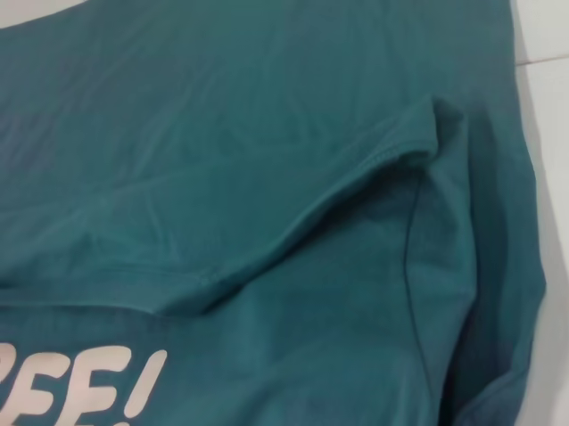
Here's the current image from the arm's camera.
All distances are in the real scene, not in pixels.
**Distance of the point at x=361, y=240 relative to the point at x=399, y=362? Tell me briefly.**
Around 2.6 in, point to point.

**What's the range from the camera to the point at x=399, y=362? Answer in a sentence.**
That's 9.1 in.

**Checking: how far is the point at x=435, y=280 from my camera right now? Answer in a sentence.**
It's about 9.6 in away.

